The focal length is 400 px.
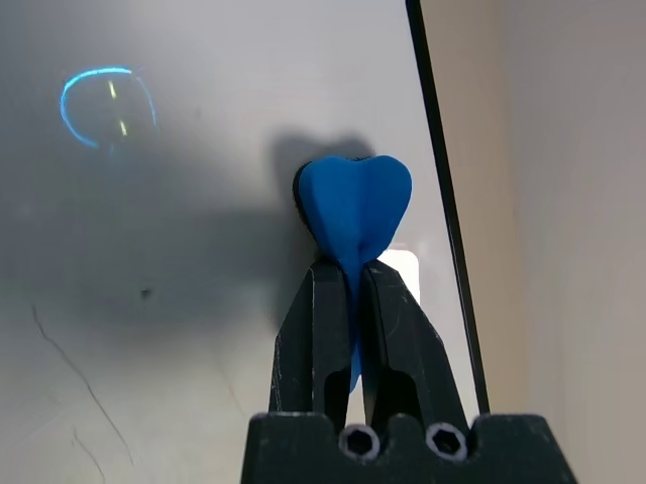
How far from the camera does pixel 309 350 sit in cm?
8.4

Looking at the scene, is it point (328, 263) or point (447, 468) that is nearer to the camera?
point (447, 468)

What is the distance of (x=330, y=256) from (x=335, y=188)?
0.02 m

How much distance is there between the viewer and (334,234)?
117 mm

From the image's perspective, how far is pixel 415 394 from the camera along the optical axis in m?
0.07

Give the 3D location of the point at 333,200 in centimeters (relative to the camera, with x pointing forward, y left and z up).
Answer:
(11.8, -0.5, 1.2)

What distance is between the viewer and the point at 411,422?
6.2cm

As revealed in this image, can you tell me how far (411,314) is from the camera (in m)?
0.09

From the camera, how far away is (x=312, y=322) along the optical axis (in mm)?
91

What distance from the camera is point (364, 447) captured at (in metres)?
0.07

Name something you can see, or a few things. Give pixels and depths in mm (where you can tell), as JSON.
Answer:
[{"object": "blue eraser", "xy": [354, 201], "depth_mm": 119}, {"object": "board", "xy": [106, 106]}]

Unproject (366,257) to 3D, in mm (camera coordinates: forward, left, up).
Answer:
(120, -15, -5)

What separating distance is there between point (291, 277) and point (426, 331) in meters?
0.07

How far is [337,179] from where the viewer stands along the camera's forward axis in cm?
11.9

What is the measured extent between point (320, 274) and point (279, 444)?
56 mm

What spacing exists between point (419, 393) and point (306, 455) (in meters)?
0.03

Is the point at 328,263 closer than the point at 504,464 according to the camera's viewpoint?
No
